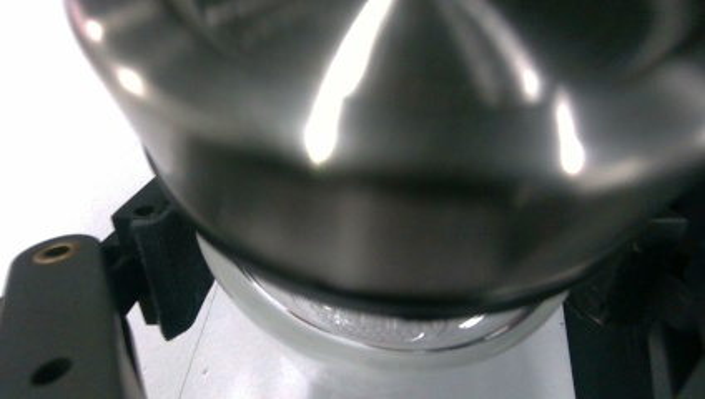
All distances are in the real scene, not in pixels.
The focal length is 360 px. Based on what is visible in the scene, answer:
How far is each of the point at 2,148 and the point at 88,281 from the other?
0.861ft

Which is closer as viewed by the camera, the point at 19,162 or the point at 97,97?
the point at 19,162

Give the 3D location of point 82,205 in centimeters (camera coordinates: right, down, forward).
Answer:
(-16.9, 0.3, 22.4)

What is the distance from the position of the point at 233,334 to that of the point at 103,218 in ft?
0.368

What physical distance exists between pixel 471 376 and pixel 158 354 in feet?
0.540

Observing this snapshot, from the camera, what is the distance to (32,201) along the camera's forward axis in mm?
223

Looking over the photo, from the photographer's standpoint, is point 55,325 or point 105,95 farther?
point 105,95

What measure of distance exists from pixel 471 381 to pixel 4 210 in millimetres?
291

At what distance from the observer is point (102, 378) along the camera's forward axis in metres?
0.049

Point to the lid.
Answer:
(391, 142)

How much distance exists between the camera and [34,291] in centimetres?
6.0

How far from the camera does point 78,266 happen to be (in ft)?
0.216

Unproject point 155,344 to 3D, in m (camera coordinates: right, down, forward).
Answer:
(-0.104, 0.076, 0.189)

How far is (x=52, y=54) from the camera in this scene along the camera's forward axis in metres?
0.287

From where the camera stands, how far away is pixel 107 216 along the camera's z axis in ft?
0.728

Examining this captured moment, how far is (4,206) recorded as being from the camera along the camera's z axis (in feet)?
0.722

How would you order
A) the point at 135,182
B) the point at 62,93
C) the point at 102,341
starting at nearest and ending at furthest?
the point at 102,341 < the point at 135,182 < the point at 62,93

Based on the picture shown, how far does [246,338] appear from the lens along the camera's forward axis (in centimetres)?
19.3
